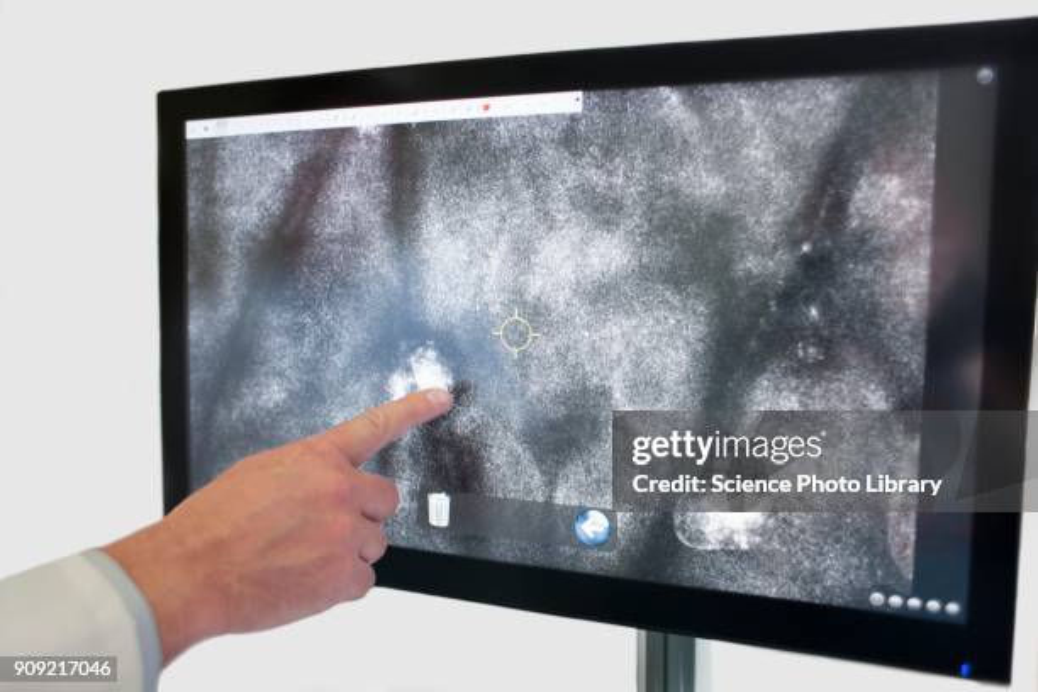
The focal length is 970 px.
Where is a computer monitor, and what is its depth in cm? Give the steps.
Location: (626, 312)
Endpoints: (165, 265), (1026, 346)
Span in pixels = sqrt((1026 - 165)^2 + (346 - 265)^2) = 865 px
True span: about 50.0 cm
Depth = focal length * true span / span in pixels = 970 * 50.0 / 865 = 56.1 cm
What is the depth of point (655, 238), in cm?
55.1
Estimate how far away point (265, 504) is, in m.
0.559
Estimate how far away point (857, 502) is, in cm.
51.8
